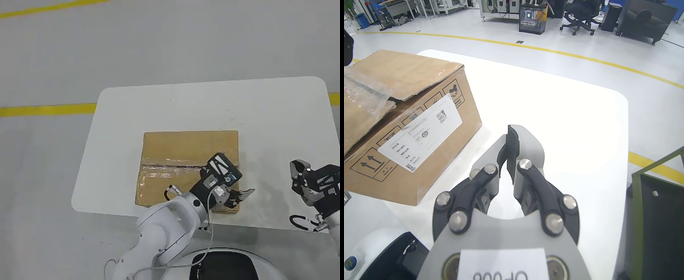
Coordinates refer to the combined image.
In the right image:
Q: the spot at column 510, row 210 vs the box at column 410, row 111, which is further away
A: spot at column 510, row 210
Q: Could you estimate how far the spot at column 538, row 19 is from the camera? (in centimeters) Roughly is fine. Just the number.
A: 217
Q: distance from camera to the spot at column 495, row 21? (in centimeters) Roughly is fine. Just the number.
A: 282
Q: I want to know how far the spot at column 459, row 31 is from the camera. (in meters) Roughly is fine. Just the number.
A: 2.61
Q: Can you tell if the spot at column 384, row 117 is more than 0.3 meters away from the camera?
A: No.
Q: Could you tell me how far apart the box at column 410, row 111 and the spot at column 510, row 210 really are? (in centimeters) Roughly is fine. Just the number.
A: 23
